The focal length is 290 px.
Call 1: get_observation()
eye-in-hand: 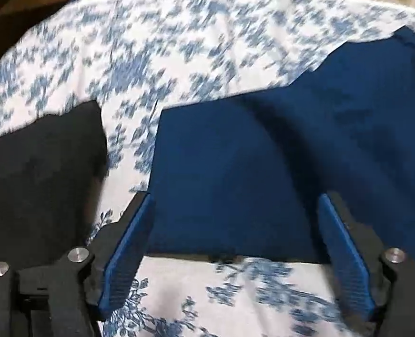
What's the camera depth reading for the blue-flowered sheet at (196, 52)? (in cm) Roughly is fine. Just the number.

33

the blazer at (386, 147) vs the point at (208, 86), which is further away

point at (208, 86)

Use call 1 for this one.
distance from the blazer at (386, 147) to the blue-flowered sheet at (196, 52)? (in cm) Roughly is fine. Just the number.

23

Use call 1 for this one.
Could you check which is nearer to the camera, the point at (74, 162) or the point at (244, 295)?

point at (244, 295)

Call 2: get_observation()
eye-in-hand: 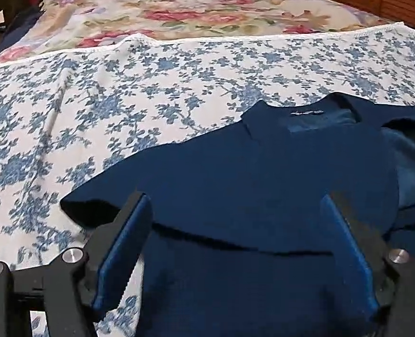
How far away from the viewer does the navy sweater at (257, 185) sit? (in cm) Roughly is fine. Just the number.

20

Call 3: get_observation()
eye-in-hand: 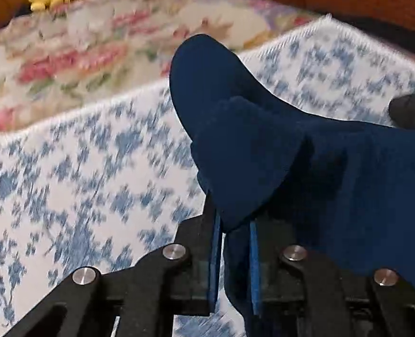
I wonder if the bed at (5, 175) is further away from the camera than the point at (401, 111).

yes

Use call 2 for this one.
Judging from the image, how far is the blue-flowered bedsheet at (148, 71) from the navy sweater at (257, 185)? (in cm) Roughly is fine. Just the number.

39

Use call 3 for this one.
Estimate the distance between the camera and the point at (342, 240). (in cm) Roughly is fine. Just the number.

14

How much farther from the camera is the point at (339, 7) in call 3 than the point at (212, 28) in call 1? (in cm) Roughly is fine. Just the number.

38

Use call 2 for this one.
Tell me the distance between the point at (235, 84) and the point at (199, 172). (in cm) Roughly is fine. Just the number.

29

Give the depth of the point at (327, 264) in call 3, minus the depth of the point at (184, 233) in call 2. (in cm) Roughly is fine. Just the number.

-10

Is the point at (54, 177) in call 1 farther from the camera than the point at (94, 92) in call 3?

no

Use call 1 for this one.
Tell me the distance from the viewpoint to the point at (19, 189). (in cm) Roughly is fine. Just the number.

16

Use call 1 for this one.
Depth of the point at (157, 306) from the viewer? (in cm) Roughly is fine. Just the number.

16

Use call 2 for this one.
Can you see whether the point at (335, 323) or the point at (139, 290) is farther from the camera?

point at (139, 290)

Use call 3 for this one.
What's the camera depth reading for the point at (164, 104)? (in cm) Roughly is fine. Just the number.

51

